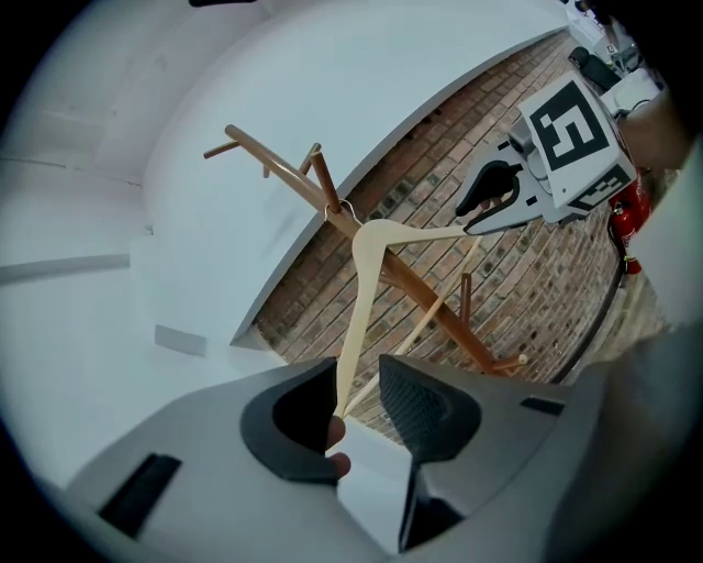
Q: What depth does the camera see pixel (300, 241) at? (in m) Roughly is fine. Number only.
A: 0.49
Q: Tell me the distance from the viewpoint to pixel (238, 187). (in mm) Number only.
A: 457
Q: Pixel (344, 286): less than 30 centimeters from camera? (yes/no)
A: No
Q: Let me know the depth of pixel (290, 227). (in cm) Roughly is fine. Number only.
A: 45
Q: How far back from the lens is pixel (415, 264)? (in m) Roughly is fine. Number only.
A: 0.53
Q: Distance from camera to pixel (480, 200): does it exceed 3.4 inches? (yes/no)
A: Yes
